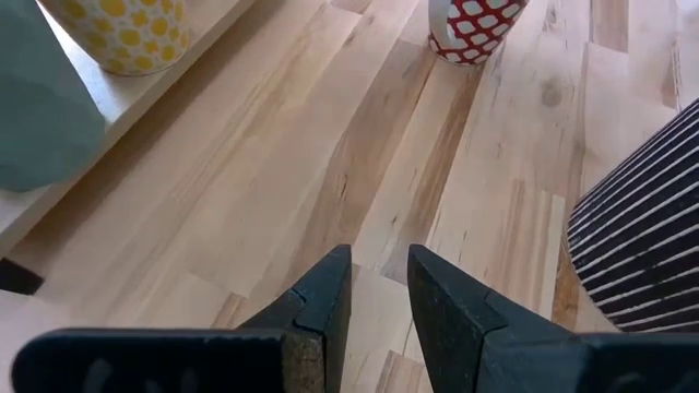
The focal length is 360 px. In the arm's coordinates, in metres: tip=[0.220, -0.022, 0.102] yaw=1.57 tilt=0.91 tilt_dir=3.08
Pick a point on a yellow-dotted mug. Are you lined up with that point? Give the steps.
Yellow-dotted mug: at (129, 32)
Going straight down, the gripper lands at: (354, 337)
Gap right in the image ≈ -0.138 m
Gap up in the image ≈ 0.149 m
Image right, in the arm's axes = (cos(yaw), sin(yaw)) = (cos(1.57), sin(1.57)) = (0.001, 1.000)
Image up, in the arm's axes = (-sin(yaw), cos(yaw)) = (-1.000, 0.001)
Move = gap right × image right + gap up × image up = -0.138 × (0.001, 1.000) + 0.149 × (-1.000, 0.001) = (-0.149, -0.138) m
Goal = tip + move = (0.220, -0.022) + (-0.149, -0.138) = (0.071, -0.160) m
Distance to move = √((-0.149)² + (-0.138)²) = 0.203 m
Lined up (within 0.02 m)? 0.203 ≥ 0.02, so no
